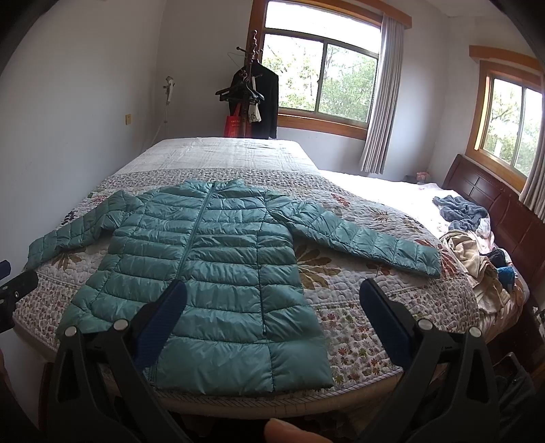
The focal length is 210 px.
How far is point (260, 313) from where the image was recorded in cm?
30.0

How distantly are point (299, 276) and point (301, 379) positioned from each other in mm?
193

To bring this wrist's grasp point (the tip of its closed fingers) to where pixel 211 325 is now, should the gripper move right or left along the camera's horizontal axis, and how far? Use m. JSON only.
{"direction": "left", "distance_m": 0.094}

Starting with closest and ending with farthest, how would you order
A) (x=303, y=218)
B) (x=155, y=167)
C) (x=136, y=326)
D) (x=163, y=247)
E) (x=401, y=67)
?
(x=136, y=326)
(x=163, y=247)
(x=303, y=218)
(x=155, y=167)
(x=401, y=67)

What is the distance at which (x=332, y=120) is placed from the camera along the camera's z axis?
2158 millimetres

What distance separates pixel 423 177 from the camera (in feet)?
7.303

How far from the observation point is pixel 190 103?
1819mm

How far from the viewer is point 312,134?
2172 millimetres

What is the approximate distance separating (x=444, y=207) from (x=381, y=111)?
1.209m

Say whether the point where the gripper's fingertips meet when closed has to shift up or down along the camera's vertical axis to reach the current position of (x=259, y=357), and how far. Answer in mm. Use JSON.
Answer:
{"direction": "down", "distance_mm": 142}

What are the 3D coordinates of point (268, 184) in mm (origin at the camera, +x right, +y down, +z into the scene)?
(-22, -143, 736)

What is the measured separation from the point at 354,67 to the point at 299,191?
7.206 feet

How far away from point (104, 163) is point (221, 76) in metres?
1.429

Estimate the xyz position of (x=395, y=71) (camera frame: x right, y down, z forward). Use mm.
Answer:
(1313, -1664, 1509)

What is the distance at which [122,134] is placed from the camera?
53.21 inches

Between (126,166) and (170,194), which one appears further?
(126,166)

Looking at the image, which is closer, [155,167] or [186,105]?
[155,167]

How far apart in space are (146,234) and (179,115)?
203.1 cm

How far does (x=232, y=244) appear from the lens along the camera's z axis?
1.380ft

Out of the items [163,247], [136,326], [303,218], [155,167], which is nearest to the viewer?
[136,326]

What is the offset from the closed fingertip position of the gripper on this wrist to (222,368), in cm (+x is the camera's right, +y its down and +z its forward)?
(-6.9, 15.1, 8.8)

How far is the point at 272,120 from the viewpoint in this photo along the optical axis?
5.874 ft

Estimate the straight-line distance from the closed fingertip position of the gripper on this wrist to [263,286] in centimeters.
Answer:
22.2

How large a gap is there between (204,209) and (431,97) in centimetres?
304.6

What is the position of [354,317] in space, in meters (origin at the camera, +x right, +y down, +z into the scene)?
(0.139, 0.162, 0.319)

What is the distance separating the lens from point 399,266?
16.20 inches

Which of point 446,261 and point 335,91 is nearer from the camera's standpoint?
point 446,261
